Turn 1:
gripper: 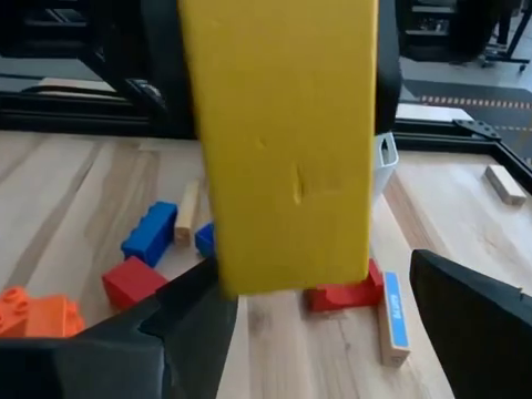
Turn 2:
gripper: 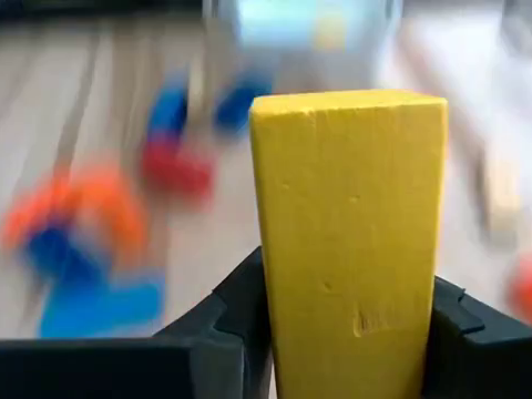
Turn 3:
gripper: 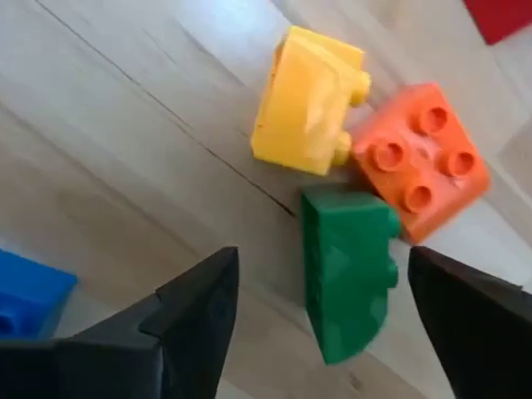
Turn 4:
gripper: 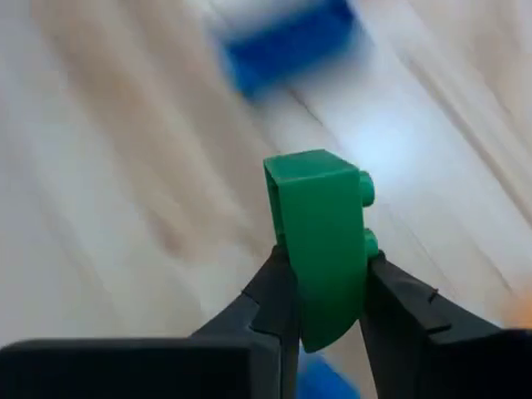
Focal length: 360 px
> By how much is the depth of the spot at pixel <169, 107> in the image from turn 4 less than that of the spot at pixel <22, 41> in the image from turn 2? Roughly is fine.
21 centimeters.
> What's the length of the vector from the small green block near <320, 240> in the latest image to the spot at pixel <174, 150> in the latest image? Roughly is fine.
15 centimeters.
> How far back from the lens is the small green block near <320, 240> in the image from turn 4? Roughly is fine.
8 centimeters.
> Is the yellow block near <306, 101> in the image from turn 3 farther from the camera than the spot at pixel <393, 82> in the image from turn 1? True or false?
True.
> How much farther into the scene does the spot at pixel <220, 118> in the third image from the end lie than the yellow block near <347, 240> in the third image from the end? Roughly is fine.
28 centimeters.
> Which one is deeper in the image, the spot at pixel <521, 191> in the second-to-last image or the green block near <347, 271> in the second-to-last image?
The spot at pixel <521, 191> in the second-to-last image.
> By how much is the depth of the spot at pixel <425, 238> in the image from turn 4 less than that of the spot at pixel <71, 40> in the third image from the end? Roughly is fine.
25 centimeters.
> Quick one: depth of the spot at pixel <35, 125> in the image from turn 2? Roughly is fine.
35 centimeters.
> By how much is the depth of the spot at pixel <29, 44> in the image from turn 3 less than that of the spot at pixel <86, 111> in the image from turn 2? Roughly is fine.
25 centimeters.
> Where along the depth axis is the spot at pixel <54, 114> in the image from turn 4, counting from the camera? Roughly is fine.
23 centimeters.
